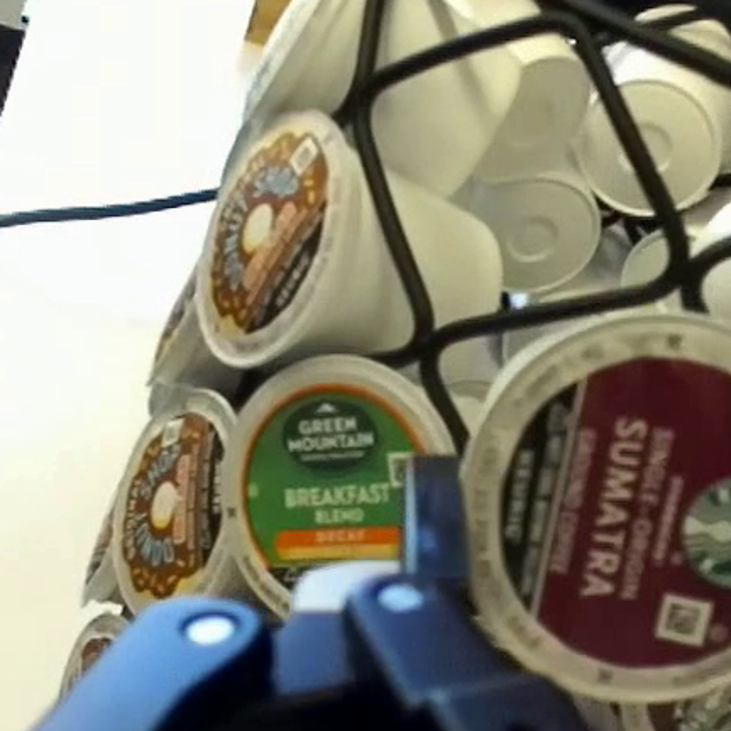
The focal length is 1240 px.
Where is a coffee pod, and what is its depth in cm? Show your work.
Pixel: (650, 510)
Opposite edges: (641, 312), (668, 702)
Apparent size = √((668 − 641)² + (702 − 312)²) = 391 px
Real size ≈ 5.0 cm
Distance = focal length × real size ÷ apparent size = 1240 × 5.0 ÷ 391 = 15.9 cm
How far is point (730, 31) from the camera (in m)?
0.32
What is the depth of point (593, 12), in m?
0.20
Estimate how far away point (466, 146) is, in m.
0.23
